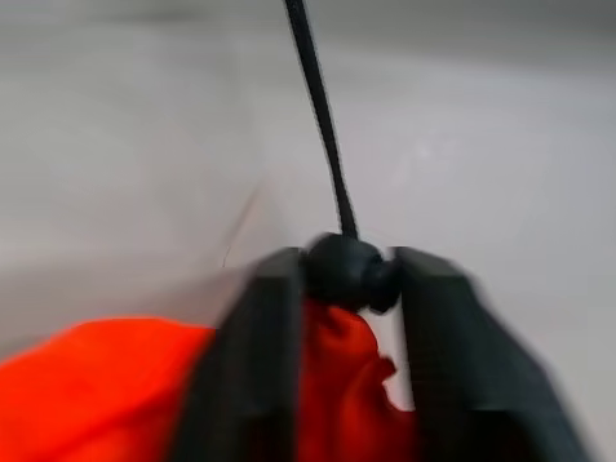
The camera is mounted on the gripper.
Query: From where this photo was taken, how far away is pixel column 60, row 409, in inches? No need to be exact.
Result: 3 inches.
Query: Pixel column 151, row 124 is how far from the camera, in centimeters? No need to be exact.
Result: 13 centimeters.
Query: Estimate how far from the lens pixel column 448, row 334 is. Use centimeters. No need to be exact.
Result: 7 centimeters.
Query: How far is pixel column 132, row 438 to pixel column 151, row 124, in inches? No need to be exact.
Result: 3 inches.
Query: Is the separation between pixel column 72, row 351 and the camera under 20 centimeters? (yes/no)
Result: Yes.
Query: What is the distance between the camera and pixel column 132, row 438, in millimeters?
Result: 80 millimeters.
